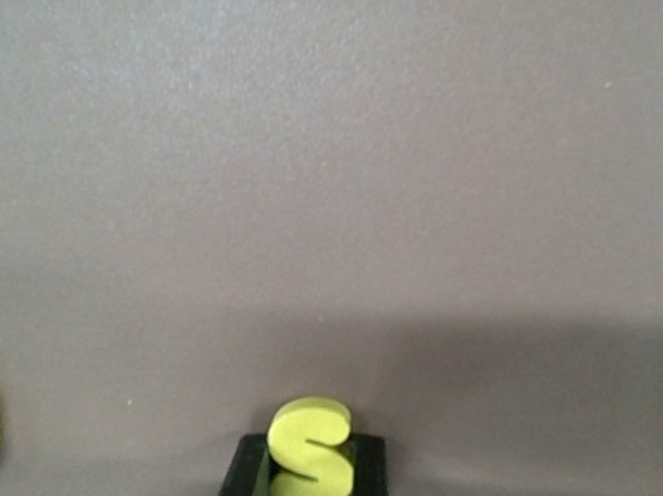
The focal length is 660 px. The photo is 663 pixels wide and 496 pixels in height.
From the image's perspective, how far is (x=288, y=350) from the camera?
0.523ft

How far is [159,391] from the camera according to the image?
16.3 centimetres

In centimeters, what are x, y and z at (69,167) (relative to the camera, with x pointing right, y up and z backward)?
(-6.3, 1.9, -16.1)

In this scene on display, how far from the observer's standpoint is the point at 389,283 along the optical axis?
6.16 inches

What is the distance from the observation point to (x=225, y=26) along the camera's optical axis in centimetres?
15.5

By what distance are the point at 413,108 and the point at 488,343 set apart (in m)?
0.06

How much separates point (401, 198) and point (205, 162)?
0.05m

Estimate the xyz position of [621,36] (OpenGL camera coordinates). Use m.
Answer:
(0.067, 0.049, -0.148)

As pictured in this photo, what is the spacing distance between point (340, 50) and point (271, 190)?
0.119ft

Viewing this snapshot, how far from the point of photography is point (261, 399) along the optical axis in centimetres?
16.1

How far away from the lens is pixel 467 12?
150mm

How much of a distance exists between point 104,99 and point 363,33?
0.06 meters

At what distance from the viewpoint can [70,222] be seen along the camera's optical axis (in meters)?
0.16

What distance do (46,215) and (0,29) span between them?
46 mm

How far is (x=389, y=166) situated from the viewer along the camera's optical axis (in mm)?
154

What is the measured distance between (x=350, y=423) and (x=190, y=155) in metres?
0.07

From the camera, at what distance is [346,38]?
0.15 meters

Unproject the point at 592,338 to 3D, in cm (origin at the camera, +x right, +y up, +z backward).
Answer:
(6.2, -2.1, -15.3)
